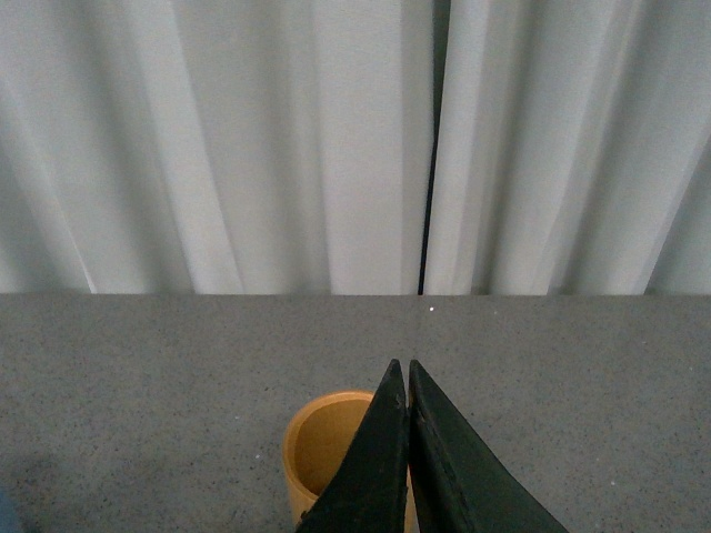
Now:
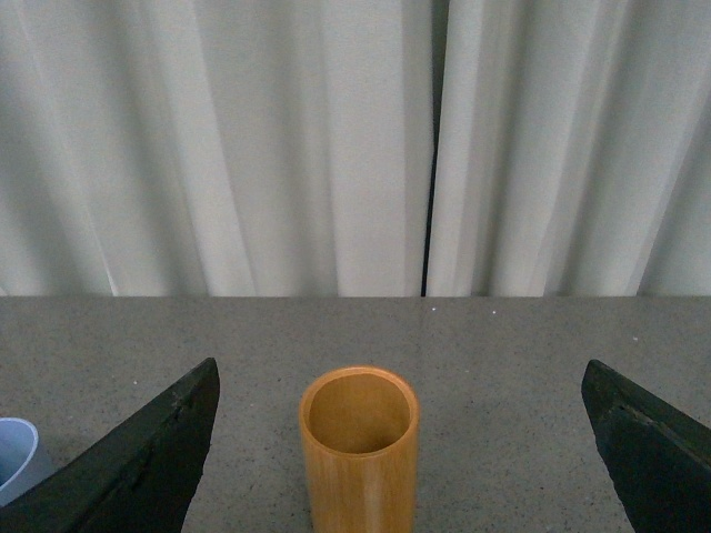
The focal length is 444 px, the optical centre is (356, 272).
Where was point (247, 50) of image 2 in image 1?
[228, 28]
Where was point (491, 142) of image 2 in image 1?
[496, 132]
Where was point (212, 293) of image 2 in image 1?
[197, 291]
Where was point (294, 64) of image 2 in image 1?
[282, 45]
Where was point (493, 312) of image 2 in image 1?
[495, 313]
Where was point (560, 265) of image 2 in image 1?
[565, 262]
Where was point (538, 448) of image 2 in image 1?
[543, 467]
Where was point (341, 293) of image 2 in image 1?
[334, 291]
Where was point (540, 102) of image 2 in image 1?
[550, 89]
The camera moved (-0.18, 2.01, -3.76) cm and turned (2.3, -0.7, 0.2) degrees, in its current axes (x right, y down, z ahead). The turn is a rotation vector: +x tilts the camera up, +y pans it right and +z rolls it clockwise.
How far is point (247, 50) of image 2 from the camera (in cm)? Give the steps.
In image 1: (228, 28)
Lens distortion: small
Without the rotation = (228, 28) rotated by (-2.3, 0.7, -0.2) degrees = (236, 52)
Shift in x = 236 - 247 = -11 px
Pixels from centre = 236 - 356 = -120 px
Depth = (focal length × move right - pixels from centre × move ahead) / shift = (444 × (-0.18) - (-120) × (-3.76)) / (-11) = (-79.92 - 451.2) / (-11) = -531.12 / (-11) = 48.3 cm
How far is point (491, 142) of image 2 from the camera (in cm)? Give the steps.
In image 1: (496, 132)
Lens distortion: small
Without the rotation = (496, 132) rotated by (-2.3, 0.7, -0.2) degrees = (500, 150)
Shift in x = 500 - 491 = 9 px, too small to triangulate
Depth ≈ 55.6 cm
